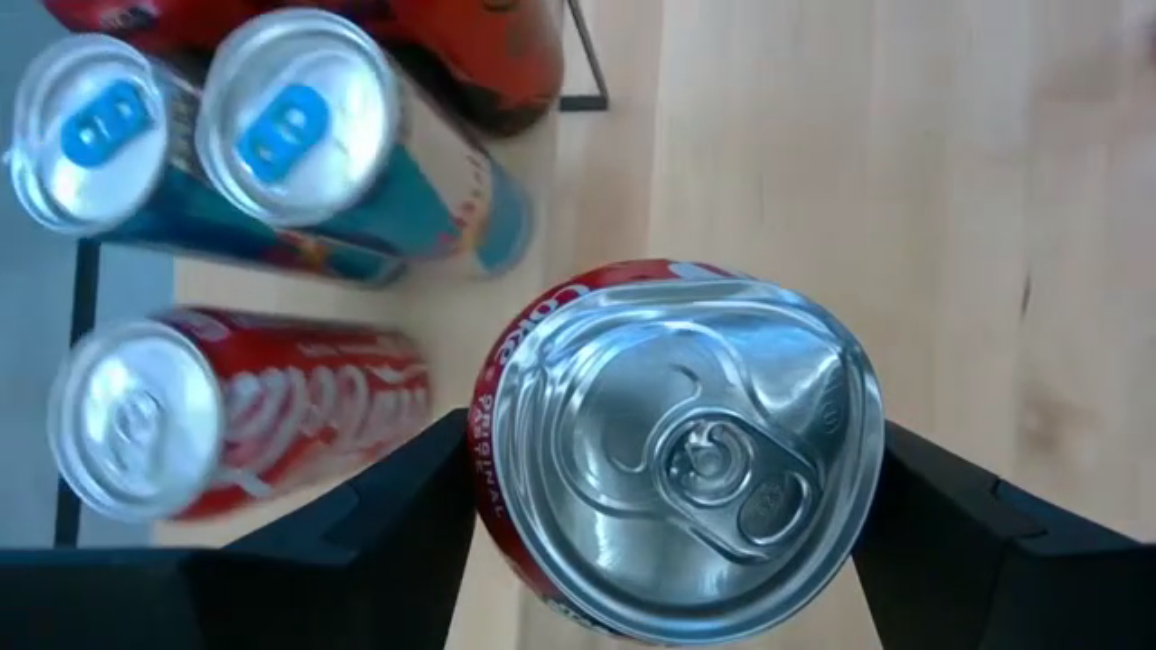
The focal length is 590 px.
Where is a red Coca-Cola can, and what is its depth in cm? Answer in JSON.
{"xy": [223, 405], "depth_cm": 15.3}
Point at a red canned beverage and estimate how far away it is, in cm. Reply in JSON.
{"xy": [676, 408], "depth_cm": 7.8}
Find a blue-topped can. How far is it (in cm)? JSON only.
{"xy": [335, 154], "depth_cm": 13.9}
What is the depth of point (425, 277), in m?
0.28
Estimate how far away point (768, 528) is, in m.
0.08
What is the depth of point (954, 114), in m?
0.37
